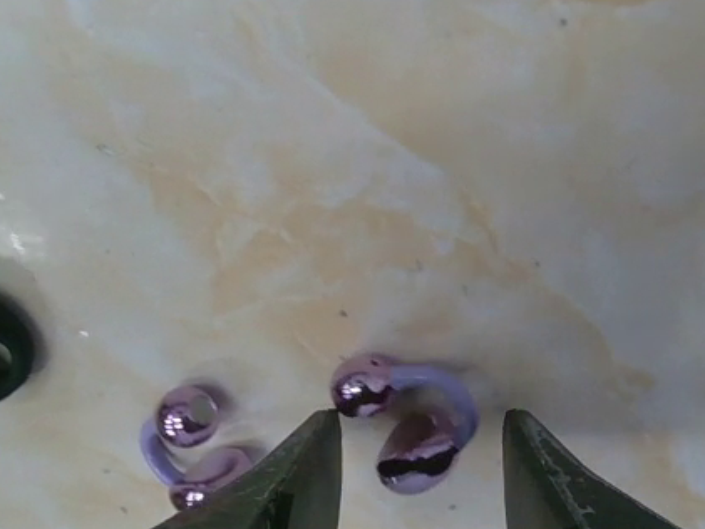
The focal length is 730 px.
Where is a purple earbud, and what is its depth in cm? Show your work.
Position in the image: (432, 432)
Opposite edges: (375, 356), (448, 474)
Apparent size = √((448 − 375)² + (474 − 356)²) = 139 px
Real size ≈ 2.9 cm
Depth = focal length × real size / apparent size = 730 × 2.9 / 139 = 15.2 cm
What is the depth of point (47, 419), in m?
0.161
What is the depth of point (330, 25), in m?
0.112
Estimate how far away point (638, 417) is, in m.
0.150
